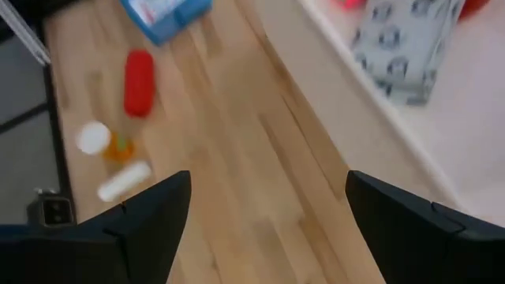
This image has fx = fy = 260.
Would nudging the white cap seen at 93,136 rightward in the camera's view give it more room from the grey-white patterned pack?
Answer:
No.
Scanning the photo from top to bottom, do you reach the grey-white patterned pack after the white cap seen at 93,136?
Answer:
No.
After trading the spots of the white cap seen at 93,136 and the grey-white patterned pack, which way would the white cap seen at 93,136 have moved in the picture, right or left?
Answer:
Right.
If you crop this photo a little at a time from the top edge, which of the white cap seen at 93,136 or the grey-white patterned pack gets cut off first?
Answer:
The grey-white patterned pack.
